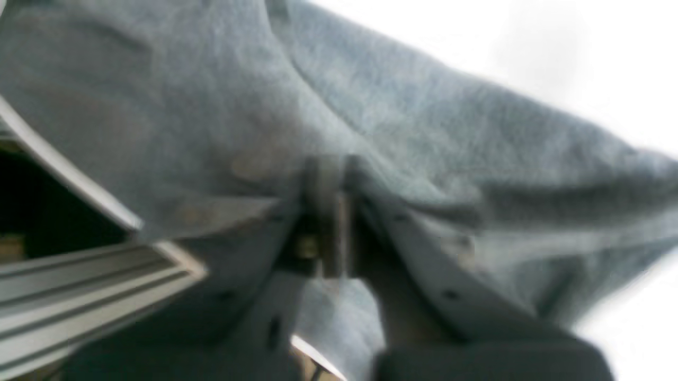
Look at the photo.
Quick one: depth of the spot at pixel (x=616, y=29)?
15.3 cm.
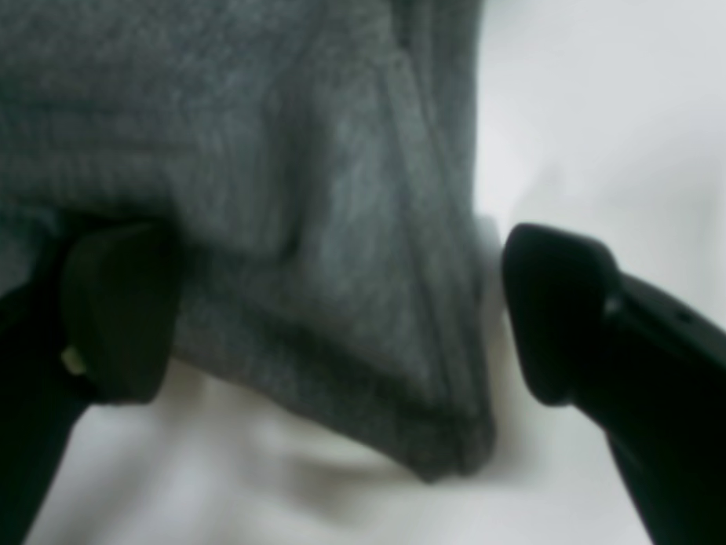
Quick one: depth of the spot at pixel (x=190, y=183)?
9.4 cm.
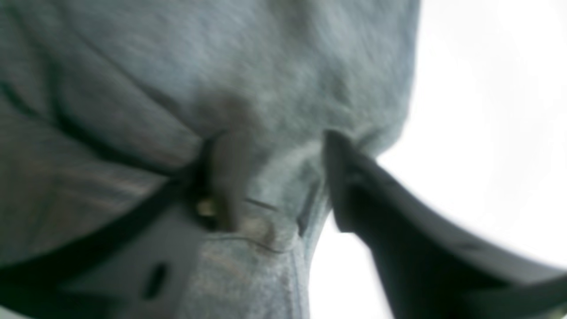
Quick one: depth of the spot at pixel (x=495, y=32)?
20.2 cm.
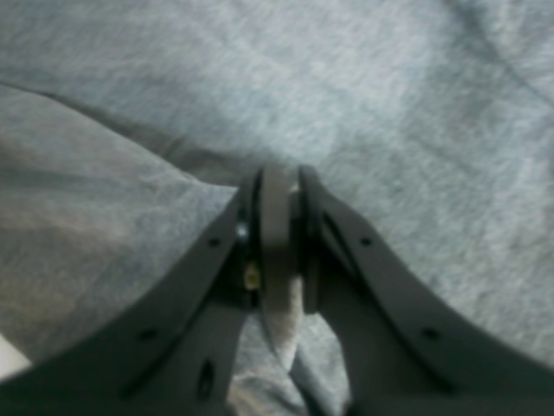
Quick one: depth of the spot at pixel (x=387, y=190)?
19.5 cm.
